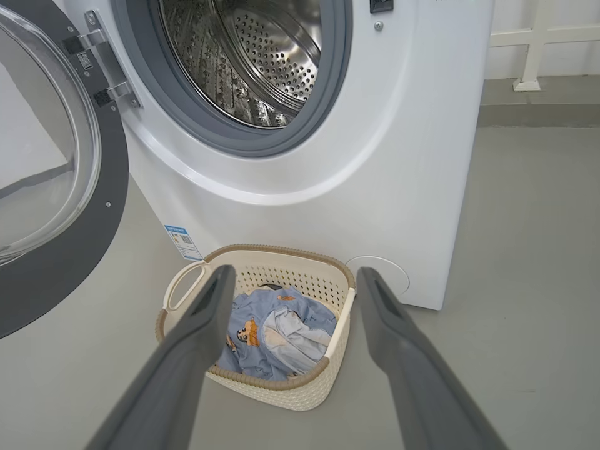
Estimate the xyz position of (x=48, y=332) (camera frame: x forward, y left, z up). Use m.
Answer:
(0.662, 0.568, -0.243)

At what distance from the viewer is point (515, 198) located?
0.712 meters

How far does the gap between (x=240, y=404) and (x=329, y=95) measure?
45.6cm

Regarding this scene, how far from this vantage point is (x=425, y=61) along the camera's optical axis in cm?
28.8

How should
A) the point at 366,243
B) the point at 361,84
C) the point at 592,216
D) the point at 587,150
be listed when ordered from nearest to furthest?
the point at 361,84 → the point at 366,243 → the point at 592,216 → the point at 587,150

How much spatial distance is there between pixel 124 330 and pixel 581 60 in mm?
1438

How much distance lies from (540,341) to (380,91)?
17.00 inches

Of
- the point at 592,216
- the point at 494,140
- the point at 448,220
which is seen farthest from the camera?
the point at 494,140

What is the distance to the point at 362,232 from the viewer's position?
1.507 ft

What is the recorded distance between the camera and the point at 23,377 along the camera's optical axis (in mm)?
580

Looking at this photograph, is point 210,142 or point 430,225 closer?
point 430,225

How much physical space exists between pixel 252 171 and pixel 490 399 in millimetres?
460

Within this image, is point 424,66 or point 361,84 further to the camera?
point 361,84

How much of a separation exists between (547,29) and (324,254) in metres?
0.917

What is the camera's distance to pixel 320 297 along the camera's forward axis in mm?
546

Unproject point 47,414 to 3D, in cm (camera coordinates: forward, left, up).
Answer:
(51.0, 44.5, -33.5)

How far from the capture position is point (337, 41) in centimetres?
31.8

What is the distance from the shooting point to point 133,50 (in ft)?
1.361

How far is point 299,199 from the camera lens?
0.469 m

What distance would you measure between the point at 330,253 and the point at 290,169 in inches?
6.13

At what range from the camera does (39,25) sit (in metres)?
0.345

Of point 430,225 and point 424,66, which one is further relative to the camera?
point 430,225

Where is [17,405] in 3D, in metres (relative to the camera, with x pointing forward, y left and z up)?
(0.533, 0.526, -0.337)
